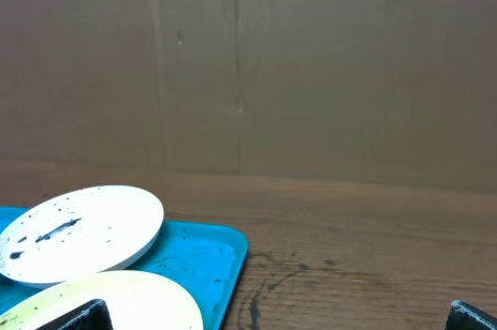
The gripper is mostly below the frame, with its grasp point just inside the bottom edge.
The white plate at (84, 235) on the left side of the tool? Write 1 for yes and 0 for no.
1

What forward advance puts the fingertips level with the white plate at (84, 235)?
about 296 mm

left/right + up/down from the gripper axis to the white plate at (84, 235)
241 mm left, then 158 mm down

